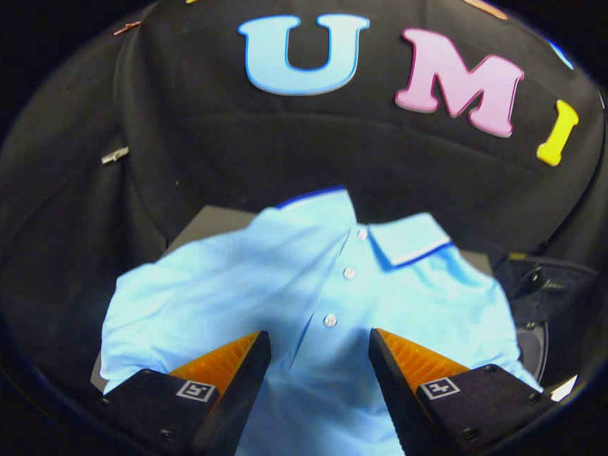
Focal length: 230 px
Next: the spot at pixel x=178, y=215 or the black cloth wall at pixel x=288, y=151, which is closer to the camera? The closer one is the black cloth wall at pixel x=288, y=151.
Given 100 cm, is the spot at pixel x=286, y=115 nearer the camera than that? Yes.
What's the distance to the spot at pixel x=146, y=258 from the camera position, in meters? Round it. Roughly 0.82 m.
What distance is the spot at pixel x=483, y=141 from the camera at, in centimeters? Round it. Looks like 47 cm.
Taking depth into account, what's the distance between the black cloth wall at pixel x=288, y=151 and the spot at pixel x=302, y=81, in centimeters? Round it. Just about 24 cm.
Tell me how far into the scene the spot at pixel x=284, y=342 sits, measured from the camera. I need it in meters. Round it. 0.14 m or so.
